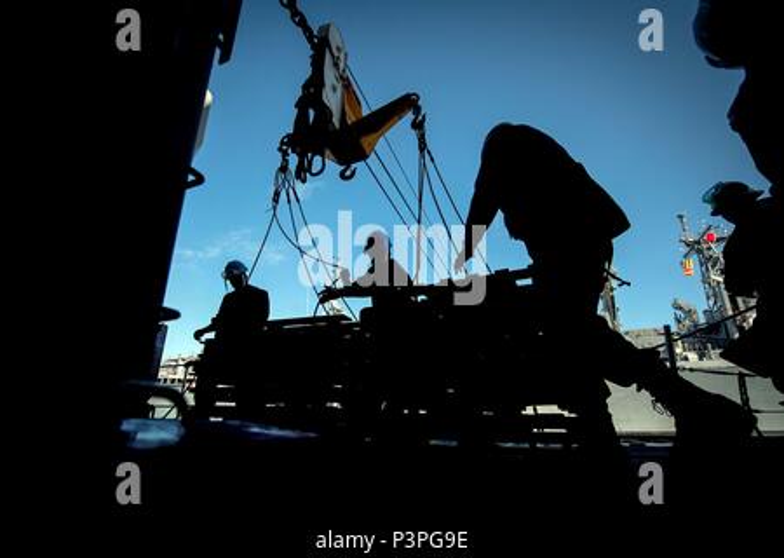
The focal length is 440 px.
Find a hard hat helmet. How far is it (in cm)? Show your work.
Position in the image: (729, 196)
Opposite edges: (702, 199), (760, 190)
Span in pixels = √((760 − 702)² + (199 − 190)²) = 59 px
Physical span ≈ 27.7 cm
Distance = focal length × physical span ÷ span in pixels = 440 × 27.7 ÷ 59 = 206.6 cm
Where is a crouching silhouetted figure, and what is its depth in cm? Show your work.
Position in the image: (581, 271)
Opposite edges: (486, 138), (699, 438)
Span in pixels = √((699 − 486)² + (438 − 138)²) = 368 px
Physical span ≈ 144.2 cm
Distance = focal length × physical span ÷ span in pixels = 440 × 144.2 ÷ 368 = 172.4 cm
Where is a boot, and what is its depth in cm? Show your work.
Position in the image: (696, 407)
Opposite edges: (645, 375), (746, 438)
Span in pixels = √((746 − 645)² + (438 − 375)²) = 119 px
Physical span ≈ 36.5 cm
Distance = focal length × physical span ÷ span in pixels = 440 × 36.5 ÷ 119 = 135.0 cm
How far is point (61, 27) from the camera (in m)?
0.83
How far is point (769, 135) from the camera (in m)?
1.47
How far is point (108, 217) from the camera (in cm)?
82.7
